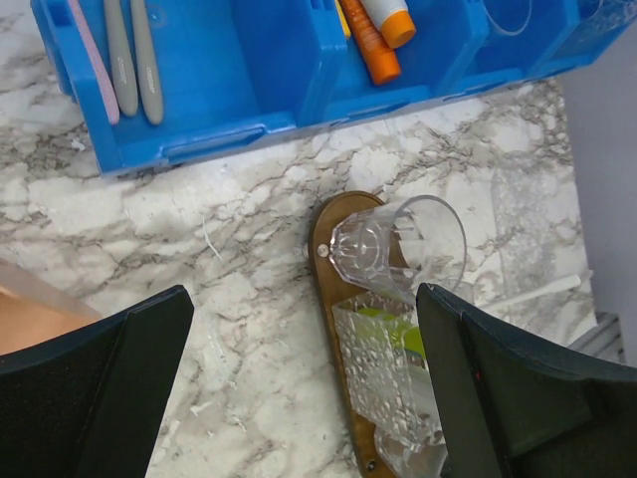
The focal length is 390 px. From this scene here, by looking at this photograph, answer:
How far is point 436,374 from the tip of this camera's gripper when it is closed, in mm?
55

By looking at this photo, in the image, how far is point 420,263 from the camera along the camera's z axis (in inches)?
13.22

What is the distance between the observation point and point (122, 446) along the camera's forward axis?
3.82 inches

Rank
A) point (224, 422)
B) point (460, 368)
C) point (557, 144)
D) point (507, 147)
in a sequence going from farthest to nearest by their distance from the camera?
point (557, 144) > point (507, 147) > point (224, 422) > point (460, 368)

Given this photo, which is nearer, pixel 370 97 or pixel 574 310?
pixel 370 97

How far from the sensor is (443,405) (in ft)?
0.396

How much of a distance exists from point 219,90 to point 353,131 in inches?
5.46

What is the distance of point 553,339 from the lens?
577mm

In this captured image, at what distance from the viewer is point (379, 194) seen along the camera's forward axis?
41.2cm

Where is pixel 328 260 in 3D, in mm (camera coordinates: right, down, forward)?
(6, 14, 349)

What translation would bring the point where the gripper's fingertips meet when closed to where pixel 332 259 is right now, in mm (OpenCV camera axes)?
(17, -5, 199)

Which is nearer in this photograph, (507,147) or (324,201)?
(324,201)

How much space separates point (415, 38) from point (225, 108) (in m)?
0.191

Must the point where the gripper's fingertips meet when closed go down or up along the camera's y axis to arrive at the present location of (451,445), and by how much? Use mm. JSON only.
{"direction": "down", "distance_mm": 40}

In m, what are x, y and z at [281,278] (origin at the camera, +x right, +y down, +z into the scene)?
(-0.037, 0.031, 0.356)

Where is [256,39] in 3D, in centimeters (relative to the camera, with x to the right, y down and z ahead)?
(-5.2, -16.2, 30.6)

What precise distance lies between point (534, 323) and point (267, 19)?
0.517 meters

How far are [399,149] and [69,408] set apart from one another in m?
0.397

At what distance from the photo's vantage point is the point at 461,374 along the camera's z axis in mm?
105

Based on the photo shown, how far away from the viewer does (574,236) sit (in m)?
0.604

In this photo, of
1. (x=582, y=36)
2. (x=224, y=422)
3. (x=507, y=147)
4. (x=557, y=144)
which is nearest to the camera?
(x=224, y=422)

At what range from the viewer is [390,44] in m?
0.358

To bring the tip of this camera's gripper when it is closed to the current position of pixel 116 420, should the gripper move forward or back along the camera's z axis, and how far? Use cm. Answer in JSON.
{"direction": "back", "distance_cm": 5.5}

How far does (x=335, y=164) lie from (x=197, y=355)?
8.46 inches

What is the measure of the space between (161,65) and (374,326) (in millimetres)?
260

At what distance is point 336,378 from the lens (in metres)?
0.385
